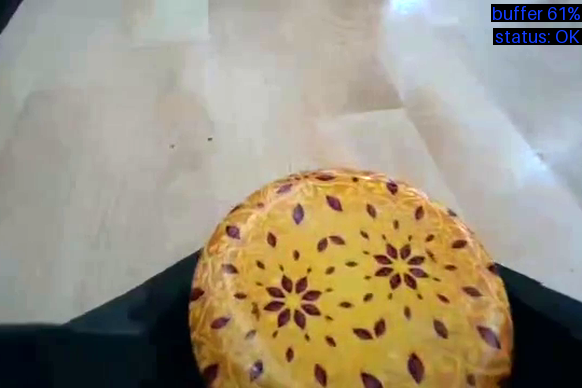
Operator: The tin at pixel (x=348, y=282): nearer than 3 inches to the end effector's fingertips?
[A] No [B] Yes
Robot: B
